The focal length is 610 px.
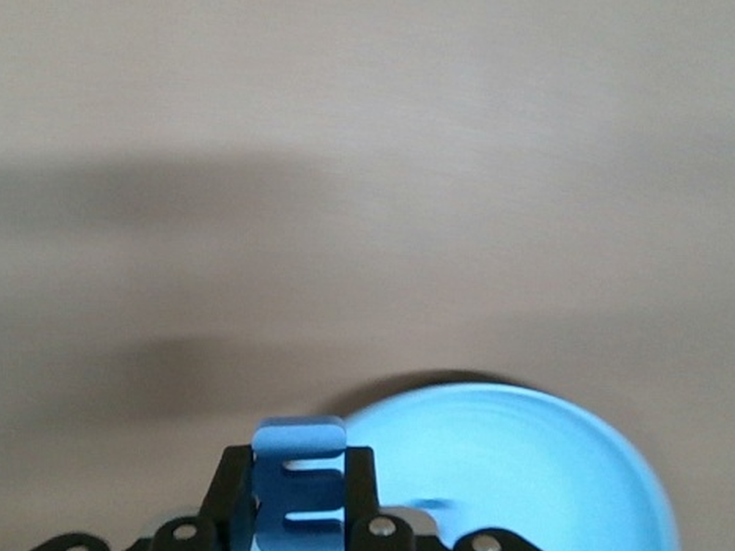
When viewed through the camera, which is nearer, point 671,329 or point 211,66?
point 211,66

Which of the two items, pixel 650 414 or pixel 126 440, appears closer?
pixel 126 440

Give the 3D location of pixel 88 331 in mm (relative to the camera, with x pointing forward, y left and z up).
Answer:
(265, 123, -25)

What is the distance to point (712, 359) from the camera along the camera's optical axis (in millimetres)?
304

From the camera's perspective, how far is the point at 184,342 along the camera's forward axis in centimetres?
27.1

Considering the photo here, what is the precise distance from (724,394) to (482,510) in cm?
13.3

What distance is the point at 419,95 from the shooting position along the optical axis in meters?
0.26

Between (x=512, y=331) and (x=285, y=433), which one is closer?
(x=285, y=433)

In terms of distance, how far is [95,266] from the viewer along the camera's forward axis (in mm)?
260

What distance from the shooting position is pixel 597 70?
0.27m

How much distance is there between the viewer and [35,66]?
24.2 cm

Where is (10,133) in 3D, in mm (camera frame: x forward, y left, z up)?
(245, 150, 60)

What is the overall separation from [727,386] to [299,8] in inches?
10.64

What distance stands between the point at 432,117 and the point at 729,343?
183 millimetres

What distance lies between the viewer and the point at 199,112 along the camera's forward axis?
0.832 ft

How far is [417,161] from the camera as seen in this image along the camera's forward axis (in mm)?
269

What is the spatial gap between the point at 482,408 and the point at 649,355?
88 mm
